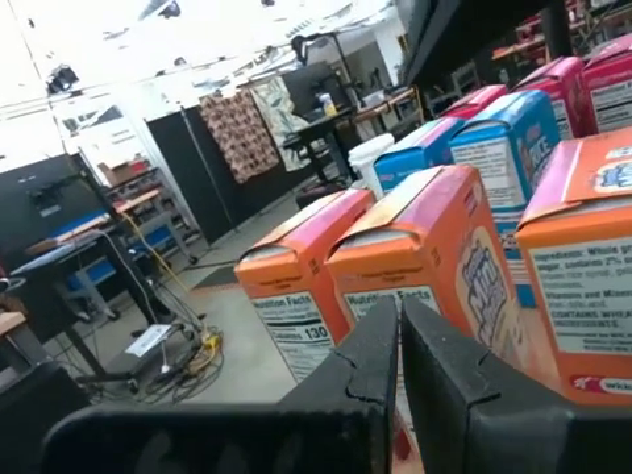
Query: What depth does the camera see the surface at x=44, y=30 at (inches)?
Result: 171.2
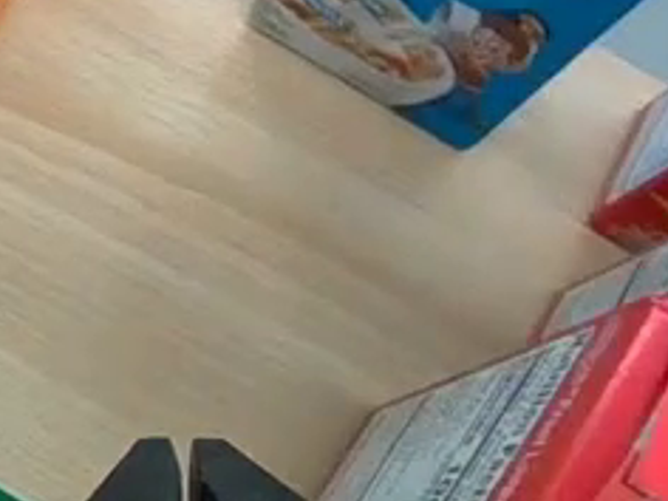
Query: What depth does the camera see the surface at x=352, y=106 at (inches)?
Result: 10.6
